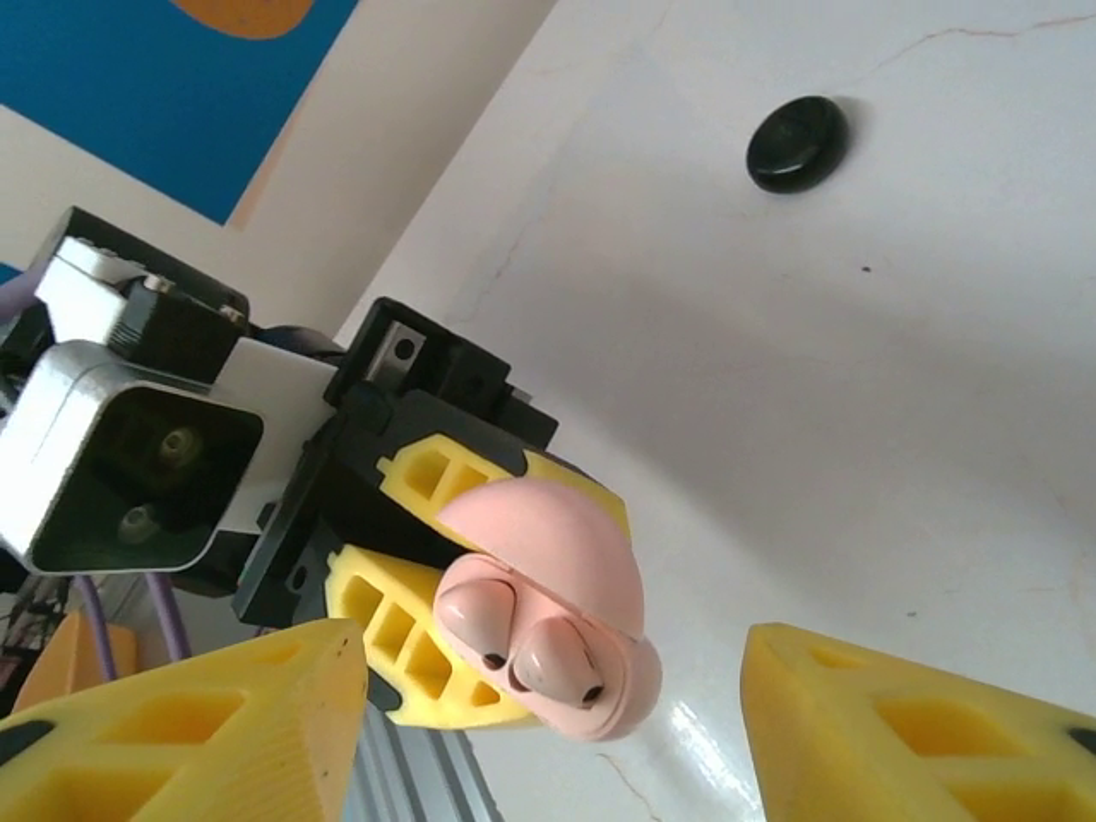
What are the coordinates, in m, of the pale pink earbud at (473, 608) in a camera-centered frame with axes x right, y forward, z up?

-0.013, 0.124, -0.037

